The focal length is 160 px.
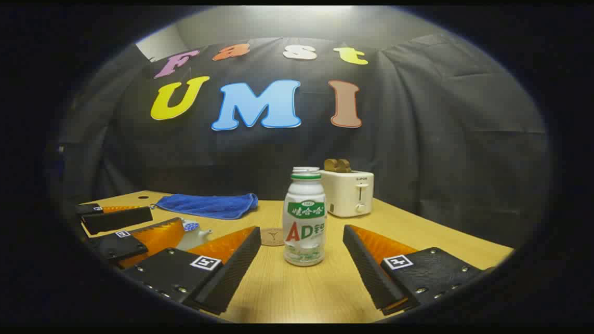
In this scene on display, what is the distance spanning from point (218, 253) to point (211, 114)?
0.650 m

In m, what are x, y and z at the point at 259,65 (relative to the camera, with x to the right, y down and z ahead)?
(-0.164, -0.535, 0.548)

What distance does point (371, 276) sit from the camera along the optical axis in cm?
6.4

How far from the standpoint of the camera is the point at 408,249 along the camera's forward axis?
0.248 ft

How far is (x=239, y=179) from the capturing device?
61.4 centimetres

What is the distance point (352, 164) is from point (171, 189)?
88.2cm

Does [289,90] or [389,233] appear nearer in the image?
[389,233]

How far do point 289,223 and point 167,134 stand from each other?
747mm

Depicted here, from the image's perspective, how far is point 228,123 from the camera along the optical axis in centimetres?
57.3

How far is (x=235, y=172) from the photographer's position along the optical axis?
608mm

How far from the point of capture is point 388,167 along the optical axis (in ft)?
2.125

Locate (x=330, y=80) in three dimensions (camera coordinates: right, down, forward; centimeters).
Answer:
(15.9, -46.1, 60.5)

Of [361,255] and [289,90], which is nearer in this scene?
[361,255]

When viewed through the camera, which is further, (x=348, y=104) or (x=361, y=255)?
(x=348, y=104)

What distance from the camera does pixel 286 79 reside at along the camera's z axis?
581 millimetres

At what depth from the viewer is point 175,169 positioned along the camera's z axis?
567 mm

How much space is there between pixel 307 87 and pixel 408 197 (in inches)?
31.11
